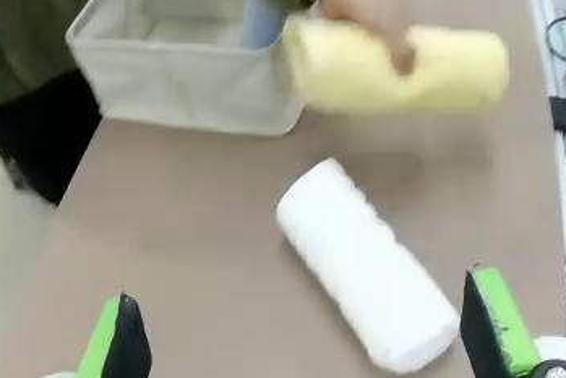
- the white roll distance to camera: 0.521 m.
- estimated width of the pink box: Not in the image.
